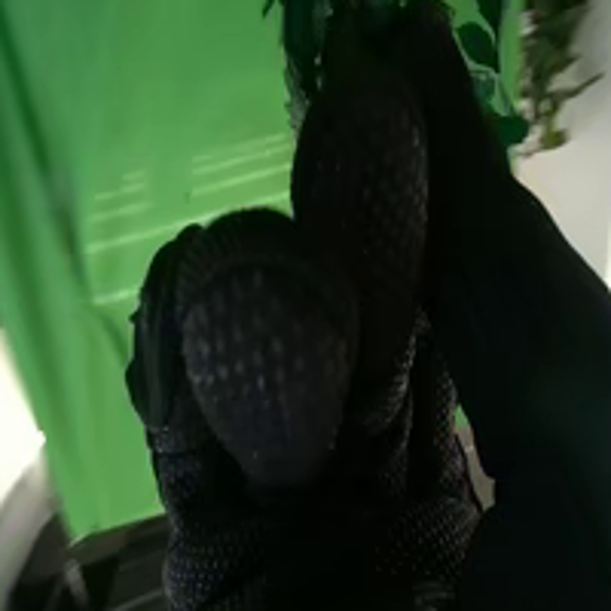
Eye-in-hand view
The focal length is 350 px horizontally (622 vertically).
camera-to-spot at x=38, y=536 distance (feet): 11.0
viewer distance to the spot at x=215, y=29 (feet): 3.7
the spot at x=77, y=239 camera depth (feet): 4.0
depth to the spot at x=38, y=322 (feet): 4.1
